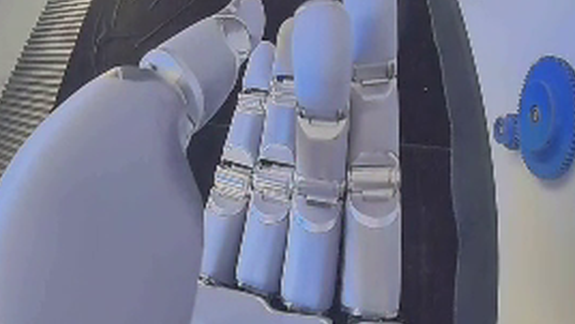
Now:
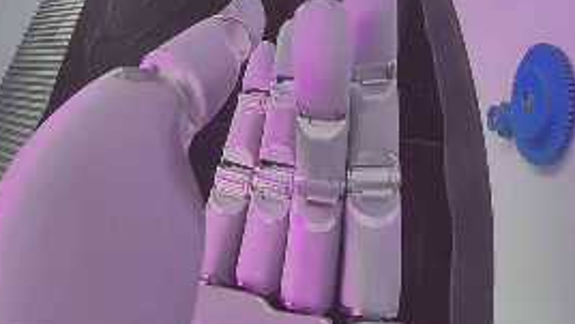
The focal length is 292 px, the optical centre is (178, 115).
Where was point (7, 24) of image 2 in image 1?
[13, 24]
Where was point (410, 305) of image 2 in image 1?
[413, 309]
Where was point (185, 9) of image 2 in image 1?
[191, 11]
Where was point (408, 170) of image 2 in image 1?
[413, 175]
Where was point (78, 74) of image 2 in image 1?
[83, 75]
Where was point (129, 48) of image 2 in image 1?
[134, 49]
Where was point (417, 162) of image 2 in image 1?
[422, 167]
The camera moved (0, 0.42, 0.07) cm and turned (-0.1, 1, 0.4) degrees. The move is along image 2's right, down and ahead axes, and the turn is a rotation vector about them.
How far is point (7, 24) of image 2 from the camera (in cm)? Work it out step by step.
Match in image 1: (13, 24)
Lens distortion: too large to triangulate
Depth: about 167.1 cm
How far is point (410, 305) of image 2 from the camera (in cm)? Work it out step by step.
Match in image 1: (413, 309)
Lens distortion: too large to triangulate
Depth: about 55.9 cm
